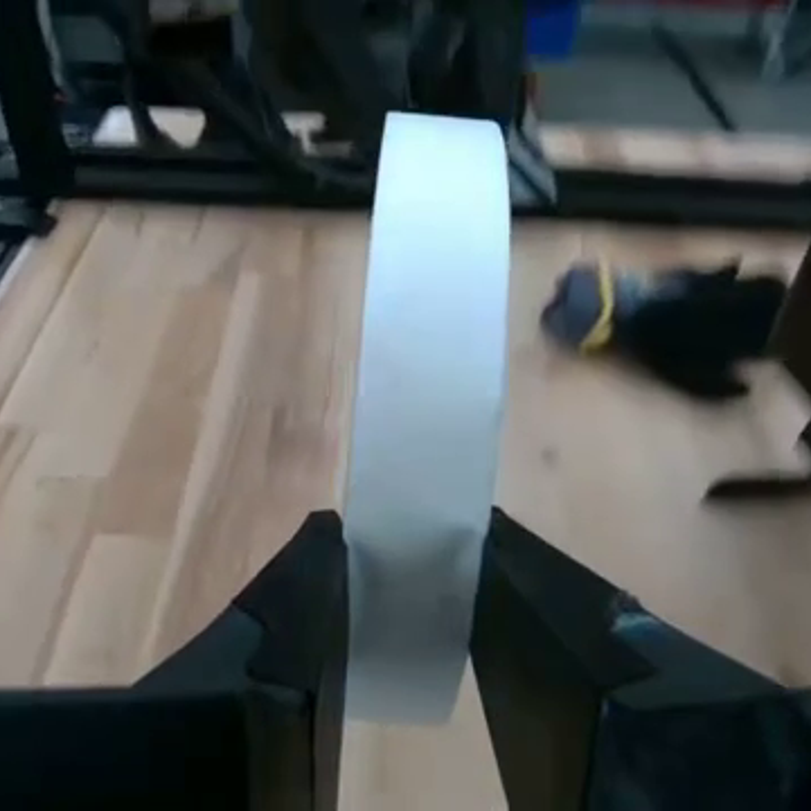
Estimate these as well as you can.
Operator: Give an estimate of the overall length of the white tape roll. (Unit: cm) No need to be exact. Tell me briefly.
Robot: Approximately 9 centimetres.
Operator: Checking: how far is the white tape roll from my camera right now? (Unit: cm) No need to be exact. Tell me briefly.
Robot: About 9 centimetres from the camera.
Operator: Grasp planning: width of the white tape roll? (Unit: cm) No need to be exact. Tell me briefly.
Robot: roughly 2 centimetres
